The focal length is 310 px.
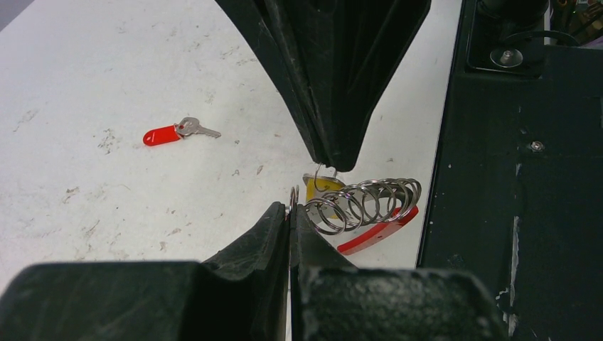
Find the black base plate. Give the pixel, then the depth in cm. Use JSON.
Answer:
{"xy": [512, 213], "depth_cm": 24.6}

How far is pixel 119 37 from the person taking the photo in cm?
45.0

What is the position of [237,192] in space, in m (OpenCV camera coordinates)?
(-0.060, 0.018, 0.295)

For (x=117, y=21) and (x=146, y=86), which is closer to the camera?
(x=146, y=86)

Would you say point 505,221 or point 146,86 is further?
point 146,86

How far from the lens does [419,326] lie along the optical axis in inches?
1.14

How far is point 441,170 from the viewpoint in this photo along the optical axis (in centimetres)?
27.4

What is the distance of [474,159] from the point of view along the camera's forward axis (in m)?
0.273

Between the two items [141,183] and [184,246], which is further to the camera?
[141,183]

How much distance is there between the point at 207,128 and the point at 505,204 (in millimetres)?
293

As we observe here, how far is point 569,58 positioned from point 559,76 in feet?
0.092

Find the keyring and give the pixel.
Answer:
(364, 202)

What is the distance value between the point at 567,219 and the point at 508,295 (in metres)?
0.080

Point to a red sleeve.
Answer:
[377,230]

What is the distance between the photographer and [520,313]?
21.3 centimetres

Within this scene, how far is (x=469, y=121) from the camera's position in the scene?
0.292 m

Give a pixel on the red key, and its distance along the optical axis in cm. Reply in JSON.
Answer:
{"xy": [172, 133], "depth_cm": 34.0}

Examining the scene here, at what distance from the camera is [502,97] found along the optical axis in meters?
0.298

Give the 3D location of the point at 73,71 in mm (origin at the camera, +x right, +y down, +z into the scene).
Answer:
(-319, -145, 428)

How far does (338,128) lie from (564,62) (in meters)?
0.328

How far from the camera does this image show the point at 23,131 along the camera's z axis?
0.385 m
